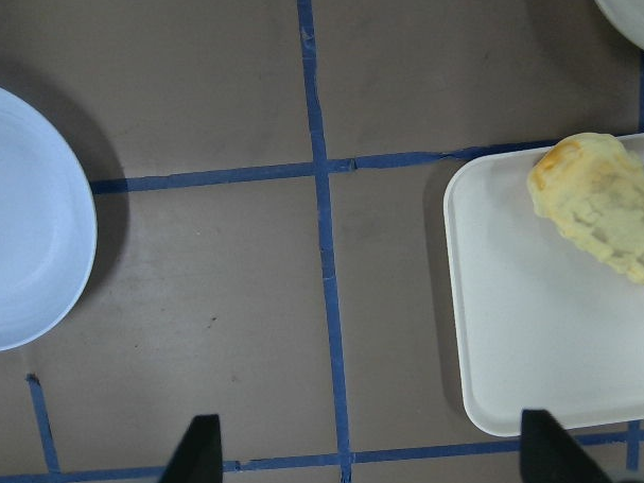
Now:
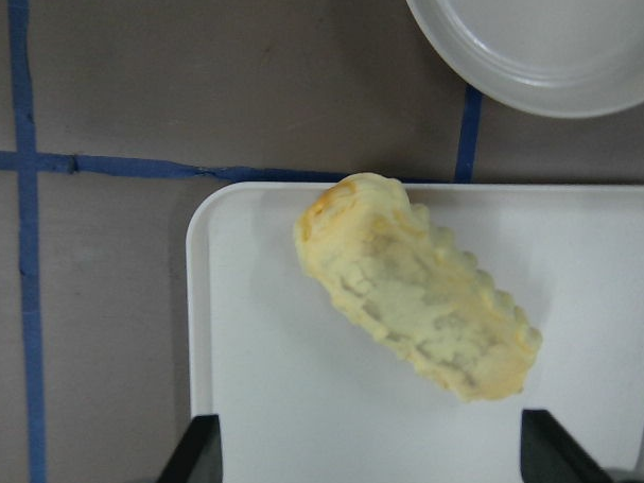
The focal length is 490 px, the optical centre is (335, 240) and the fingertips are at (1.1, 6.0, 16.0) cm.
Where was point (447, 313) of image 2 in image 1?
out of view
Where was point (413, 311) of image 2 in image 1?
[634, 230]
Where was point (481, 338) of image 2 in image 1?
out of view
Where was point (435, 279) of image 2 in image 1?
out of view
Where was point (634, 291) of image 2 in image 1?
out of view
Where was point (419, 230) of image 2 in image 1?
[636, 167]
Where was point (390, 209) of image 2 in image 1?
[612, 154]
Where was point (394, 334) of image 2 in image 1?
[618, 252]
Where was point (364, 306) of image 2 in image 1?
[593, 232]
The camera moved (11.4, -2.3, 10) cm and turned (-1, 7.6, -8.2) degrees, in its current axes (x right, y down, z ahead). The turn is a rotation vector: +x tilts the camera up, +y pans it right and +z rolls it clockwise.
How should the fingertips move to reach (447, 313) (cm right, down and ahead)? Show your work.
Match in image 1: out of view, so can't triangulate
Depth ≈ 24.6 cm
Right of the camera = (x - centre x) · depth / focal length = (447 - 335) · 24.6 / 490 = 5.6 cm
Down from the camera = (y - centre y) · depth / focal length = (313 - 240) · 24.6 / 490 = 3.7 cm
Offset = (right, down, depth) - fingertips = (5.6, 3.7, 24.6) - (1.1, 6.0, 16.0) = (4.5, -2.3, 8.6) cm
Between the fingers? no
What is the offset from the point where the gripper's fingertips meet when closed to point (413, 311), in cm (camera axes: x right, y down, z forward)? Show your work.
Match in image 1: (634, 230)
Lens distortion: small
Corrected for the turn = (634, 230) rotated by (1, -7.6, 8.2) degrees = (550, 258)
Shift in x = 550 - 413 = 137 px
Pixels from centre = 550 - 335 = 215 px
Depth = (focal length · move right - pixels from centre · move ahead) / shift = (490 · 11.4 - 215 · 10) / 137 = (5586 - 2150) / 137 = 3436 / 137 = 25.1 cm
Right of the camera = (x - centre x) · depth / focal length = (413 - 335) · 25.1 / 490 = 4.0 cm
Down from the camera = (y - centre y) · depth / focal length = (311 - 240) · 25.1 / 490 = 3.6 cm
Offset = (right, down, depth) - fingertips = (4.0, 3.6, 25.1) - (1.1, 6.0, 16.0) = (2.9, -2.4, 9.1) cm
Between the fingers? no
